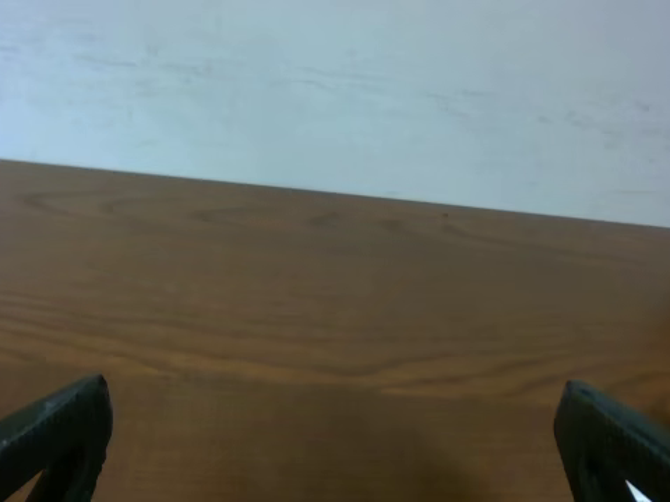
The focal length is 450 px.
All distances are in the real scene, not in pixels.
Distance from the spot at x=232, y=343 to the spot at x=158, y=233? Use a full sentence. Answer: As the crow flies, the spot at x=158, y=233 to the spot at x=232, y=343 is 18.9 centimeters.
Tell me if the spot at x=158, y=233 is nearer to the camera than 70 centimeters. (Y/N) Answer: Y.
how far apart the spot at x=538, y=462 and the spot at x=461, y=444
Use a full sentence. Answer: Measured point to point, the spot at x=538, y=462 and the spot at x=461, y=444 are 4.9 centimeters apart.
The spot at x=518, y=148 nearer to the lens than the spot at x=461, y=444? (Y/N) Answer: N.
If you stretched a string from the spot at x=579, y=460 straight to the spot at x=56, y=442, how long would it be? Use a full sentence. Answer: As the crow flies, the spot at x=579, y=460 to the spot at x=56, y=442 is 9.6 centimeters.
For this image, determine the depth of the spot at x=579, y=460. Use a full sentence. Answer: From the lens, the spot at x=579, y=460 is about 8.7 centimeters away.
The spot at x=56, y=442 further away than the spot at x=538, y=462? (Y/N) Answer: N.
